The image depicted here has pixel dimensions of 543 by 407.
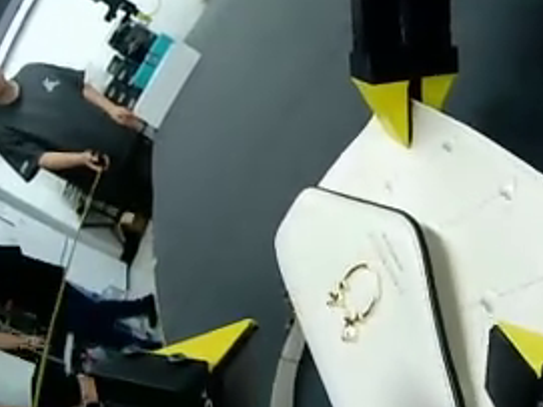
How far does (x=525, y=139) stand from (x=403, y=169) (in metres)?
0.07

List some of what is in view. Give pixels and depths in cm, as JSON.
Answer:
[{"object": "white bag", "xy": [533, 247], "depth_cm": 12.1}, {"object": "small gold clasp", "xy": [355, 293], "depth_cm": 18.7}]

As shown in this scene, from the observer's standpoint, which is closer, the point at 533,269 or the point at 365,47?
the point at 533,269

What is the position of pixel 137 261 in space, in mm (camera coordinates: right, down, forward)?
(-1694, 718, 5087)

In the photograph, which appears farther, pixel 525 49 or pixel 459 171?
pixel 525 49

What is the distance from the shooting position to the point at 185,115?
1.12 meters

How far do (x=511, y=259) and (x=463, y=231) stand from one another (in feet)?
0.09

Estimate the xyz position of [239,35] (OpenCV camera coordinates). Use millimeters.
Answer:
(-96, -424, 1028)

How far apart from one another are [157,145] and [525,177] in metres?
1.30

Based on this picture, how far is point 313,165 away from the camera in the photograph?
388mm

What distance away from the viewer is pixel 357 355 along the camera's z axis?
0.17m

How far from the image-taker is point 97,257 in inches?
200.37

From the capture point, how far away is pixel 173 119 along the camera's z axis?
4.284 ft

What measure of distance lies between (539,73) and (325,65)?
294 millimetres

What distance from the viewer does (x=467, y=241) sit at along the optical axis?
148 millimetres

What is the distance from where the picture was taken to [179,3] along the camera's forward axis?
538.7 cm

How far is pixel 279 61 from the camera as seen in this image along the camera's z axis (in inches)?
24.55

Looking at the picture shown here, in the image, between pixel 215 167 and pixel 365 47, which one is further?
pixel 215 167
